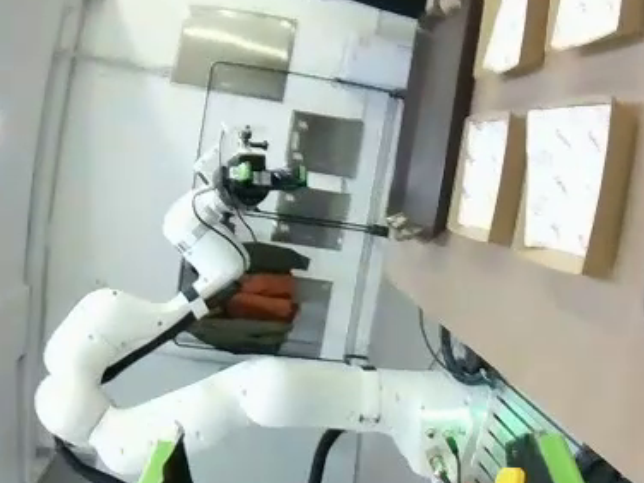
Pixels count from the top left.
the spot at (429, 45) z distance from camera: 1.05 metres
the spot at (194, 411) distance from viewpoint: 0.95 metres
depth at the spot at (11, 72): 3.27 metres
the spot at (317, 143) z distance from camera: 4.46 metres
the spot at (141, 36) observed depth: 4.27 metres
